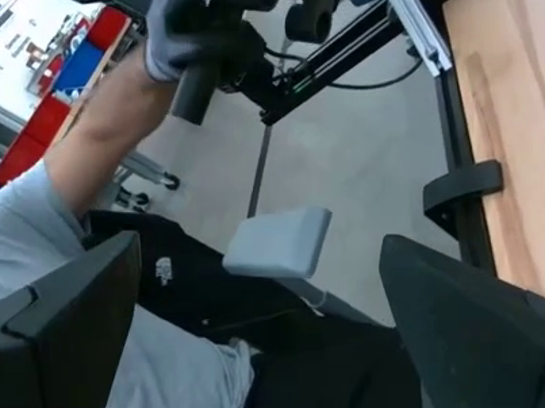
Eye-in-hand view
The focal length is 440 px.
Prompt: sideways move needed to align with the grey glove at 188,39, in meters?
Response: left by 0.032 m

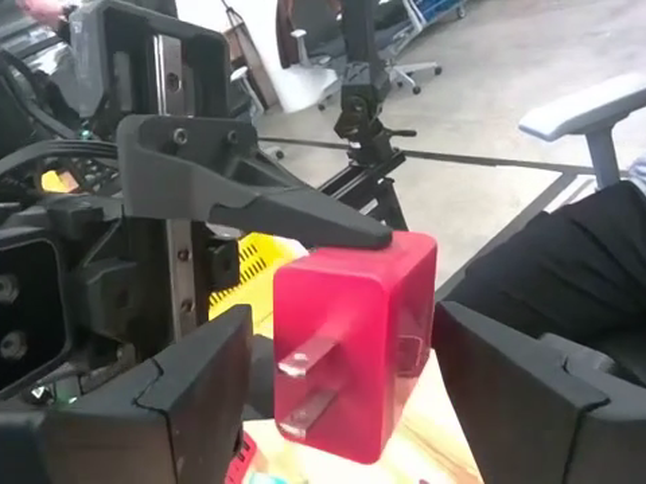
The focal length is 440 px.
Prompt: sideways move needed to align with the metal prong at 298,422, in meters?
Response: left by 0.012 m

